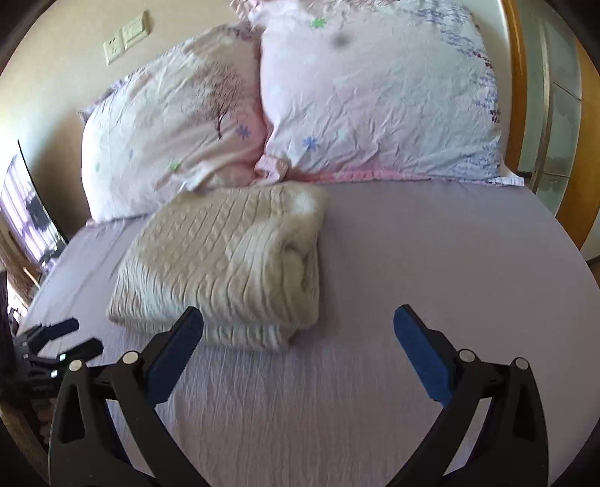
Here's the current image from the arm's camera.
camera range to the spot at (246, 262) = 163 mm
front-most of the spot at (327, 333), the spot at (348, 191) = the spot at (327, 333)
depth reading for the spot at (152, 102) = 295 mm
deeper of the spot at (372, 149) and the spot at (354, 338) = the spot at (372, 149)
